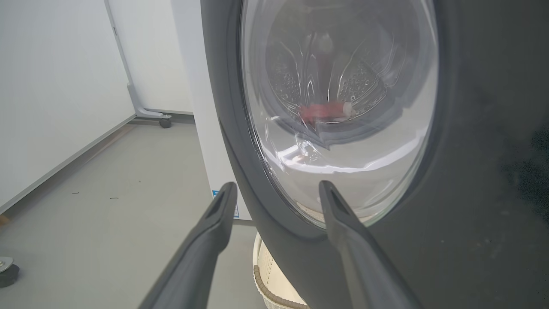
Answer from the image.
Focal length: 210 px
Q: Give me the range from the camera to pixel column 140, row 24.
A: Approx. 90 cm.
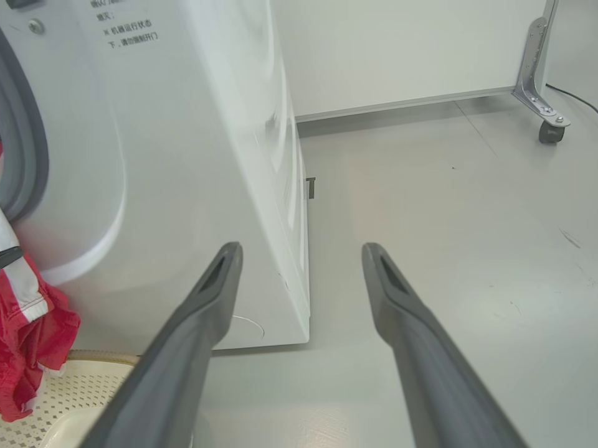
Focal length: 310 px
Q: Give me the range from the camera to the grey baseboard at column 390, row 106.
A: Approx. 80 cm.
